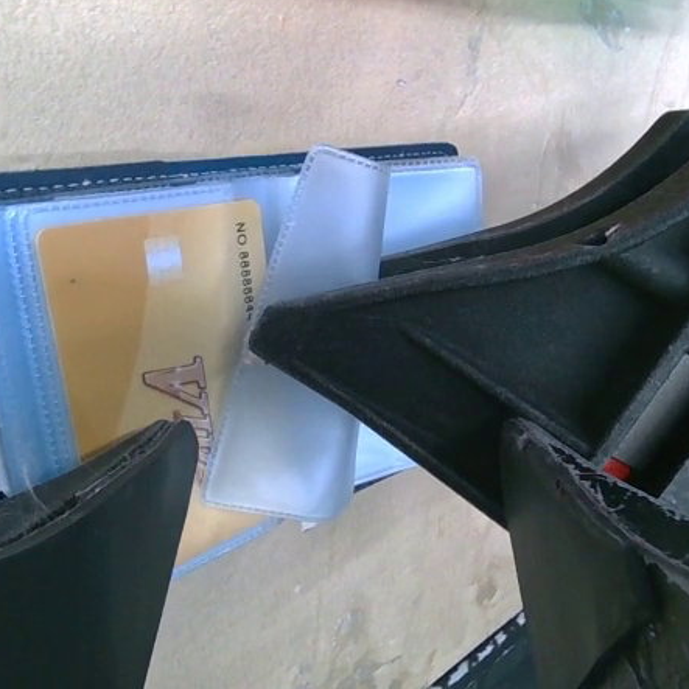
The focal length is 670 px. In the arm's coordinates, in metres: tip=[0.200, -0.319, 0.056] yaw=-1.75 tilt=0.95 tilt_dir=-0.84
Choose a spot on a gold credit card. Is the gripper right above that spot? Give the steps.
Gold credit card: pixel (151, 276)
Spot straight below the gripper: (269, 407)
Error right in the image ~ -0.031 m
Error up in the image ~ 0.035 m
Image right, in the arm's axes = (cos(yaw), sin(yaw)) = (cos(-1.75), sin(-1.75)) = (-0.178, -0.984)
Image up, in the arm's axes = (-sin(yaw), cos(yaw)) = (0.984, -0.178)
Move = error right * image right + error up * image up = -0.031 * (-0.178, -0.984) + 0.035 * (0.984, -0.178) = (0.040, 0.024) m
Goal = tip + move = (0.200, -0.319) + (0.040, 0.024) = (0.240, -0.295) m
Length of the move = sqrt(0.040**2 + 0.024**2) = 0.047 m
Lined up (within 0.02 m)? 0.047 >= 0.02, so no
